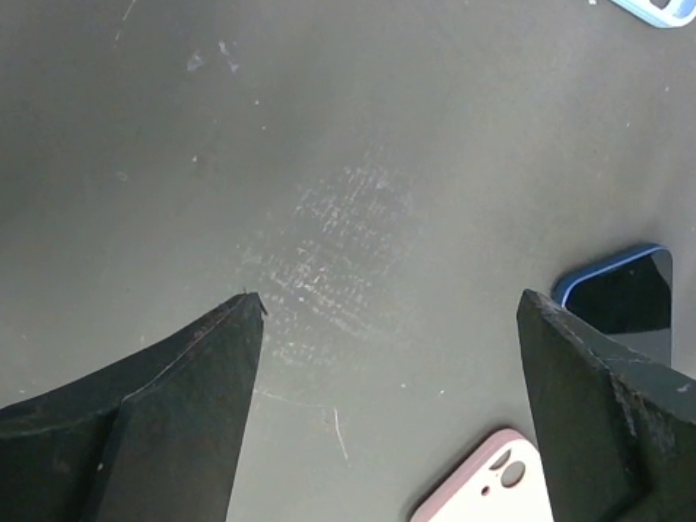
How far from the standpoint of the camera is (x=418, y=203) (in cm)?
23.0

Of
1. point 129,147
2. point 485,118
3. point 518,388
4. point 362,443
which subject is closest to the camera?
point 129,147

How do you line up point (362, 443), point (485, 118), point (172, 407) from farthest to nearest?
point (362, 443)
point (485, 118)
point (172, 407)

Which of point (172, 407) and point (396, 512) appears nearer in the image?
point (172, 407)

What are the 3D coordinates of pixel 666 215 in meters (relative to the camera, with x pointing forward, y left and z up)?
(0.283, -0.165, 0.024)

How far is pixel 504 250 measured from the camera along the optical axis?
253 millimetres

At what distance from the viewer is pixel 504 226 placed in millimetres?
249

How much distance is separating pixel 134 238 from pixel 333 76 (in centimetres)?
8.9

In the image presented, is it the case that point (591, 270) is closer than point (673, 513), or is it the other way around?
point (673, 513)

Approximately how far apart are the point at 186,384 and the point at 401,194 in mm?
145

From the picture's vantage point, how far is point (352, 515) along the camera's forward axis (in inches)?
10.51

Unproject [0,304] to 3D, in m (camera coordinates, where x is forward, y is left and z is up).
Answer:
(0.189, 0.111, -0.014)

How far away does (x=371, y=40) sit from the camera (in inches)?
8.02

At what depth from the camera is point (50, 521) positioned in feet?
0.21

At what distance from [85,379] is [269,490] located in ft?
0.56

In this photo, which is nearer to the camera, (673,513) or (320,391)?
(673,513)

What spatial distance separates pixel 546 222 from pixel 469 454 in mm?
120

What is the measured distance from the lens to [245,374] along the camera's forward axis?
5.43 inches

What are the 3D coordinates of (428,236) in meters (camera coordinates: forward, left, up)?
(0.237, -0.034, 0.010)

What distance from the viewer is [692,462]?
61 mm

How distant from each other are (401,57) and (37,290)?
150 millimetres

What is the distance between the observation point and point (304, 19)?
0.636 feet

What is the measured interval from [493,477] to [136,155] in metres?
0.23
